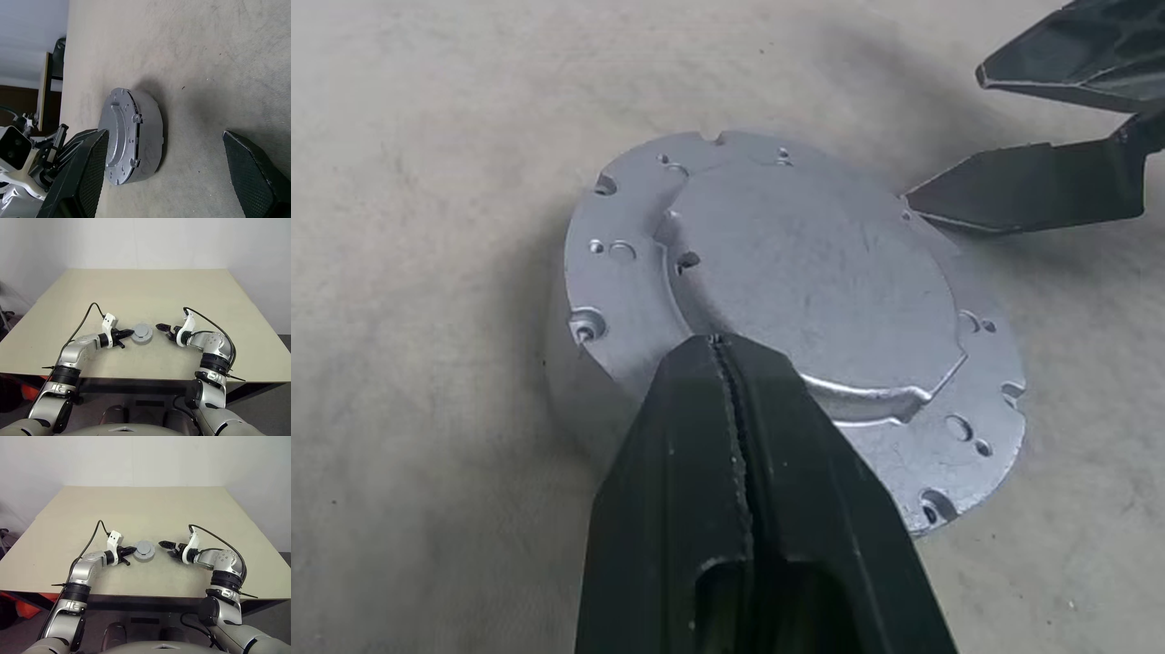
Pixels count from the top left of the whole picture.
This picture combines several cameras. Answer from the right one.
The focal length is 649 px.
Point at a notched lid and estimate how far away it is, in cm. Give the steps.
Location: (807, 257)
Edge pixels: (560, 264), (1025, 380)
Apparent size = √((1025 - 560)² + (380 - 264)²) = 479 px
Actual size ≈ 9.0 cm
Distance from the camera = focal length × actual size / apparent size = 649 × 9.0 / 479 = 12.2 cm
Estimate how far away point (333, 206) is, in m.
0.150
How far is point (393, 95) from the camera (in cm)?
18.1
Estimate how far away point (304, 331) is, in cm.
12.8
